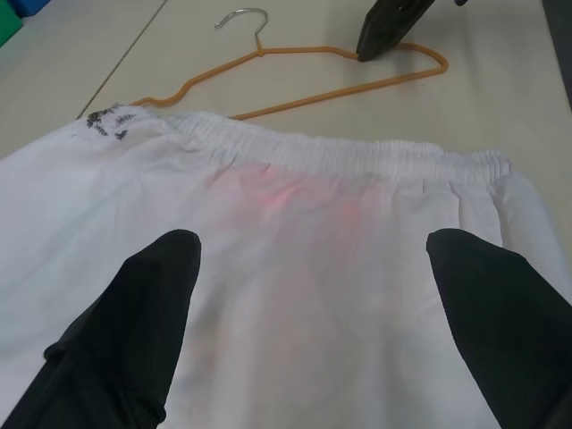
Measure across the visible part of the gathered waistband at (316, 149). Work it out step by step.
Actual size ~ 19.6 cm
Endpoints: (181, 132), (504, 175)
Size in pixels = sqrt((504 - 181)**2 + (175 - 132)**2) = 326 px
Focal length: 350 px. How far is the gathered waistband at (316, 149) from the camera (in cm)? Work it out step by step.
Distance from the camera = focal length * actual size / size in pixels = 350 * 19.6 / 326 = 21.0 cm
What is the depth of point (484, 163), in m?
0.191
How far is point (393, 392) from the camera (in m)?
0.138
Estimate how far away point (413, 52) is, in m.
0.279
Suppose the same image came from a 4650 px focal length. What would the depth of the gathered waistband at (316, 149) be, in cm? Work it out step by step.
Distance from the camera = focal length * actual size / size in pixels = 4650 * 19.6 / 326 = 279.6 cm
